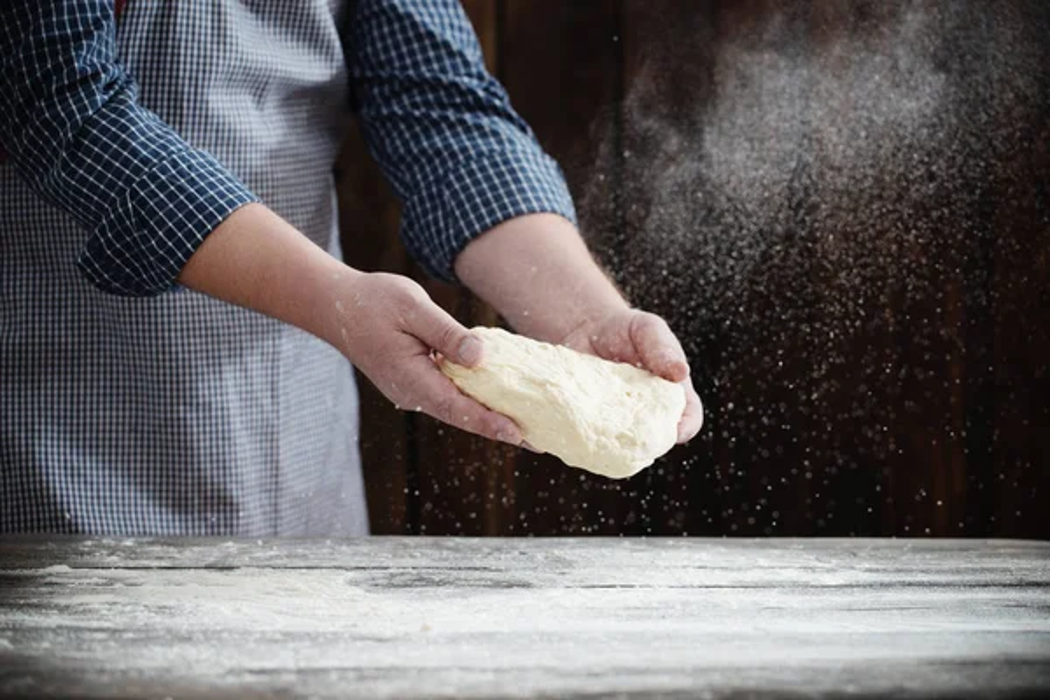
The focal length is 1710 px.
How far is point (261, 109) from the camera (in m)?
1.518
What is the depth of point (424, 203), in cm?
150.8
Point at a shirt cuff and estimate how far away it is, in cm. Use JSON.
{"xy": [161, 224], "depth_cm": 130.4}
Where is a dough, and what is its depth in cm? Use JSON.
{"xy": [574, 403], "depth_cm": 128.8}
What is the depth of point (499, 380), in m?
1.287
